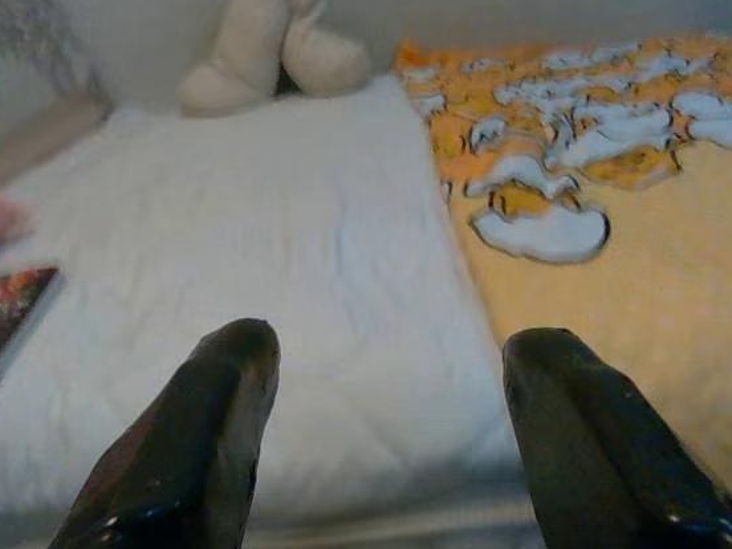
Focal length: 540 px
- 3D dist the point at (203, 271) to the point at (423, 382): 296 millimetres
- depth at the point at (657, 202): 565 millimetres
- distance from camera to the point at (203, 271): 594 millimetres
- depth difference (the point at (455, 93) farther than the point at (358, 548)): 695 millimetres
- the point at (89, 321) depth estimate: 533 millimetres
